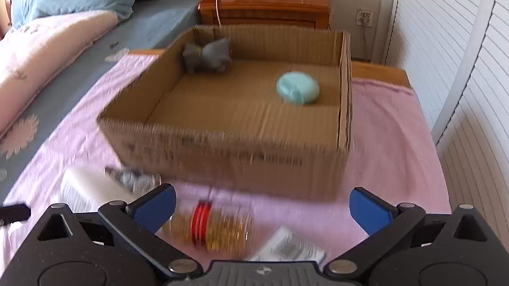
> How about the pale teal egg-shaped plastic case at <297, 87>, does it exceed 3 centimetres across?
Yes.
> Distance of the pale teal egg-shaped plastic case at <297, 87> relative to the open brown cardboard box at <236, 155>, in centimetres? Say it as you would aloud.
Fifteen centimetres.
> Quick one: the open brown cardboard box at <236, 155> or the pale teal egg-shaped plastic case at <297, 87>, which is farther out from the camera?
The pale teal egg-shaped plastic case.
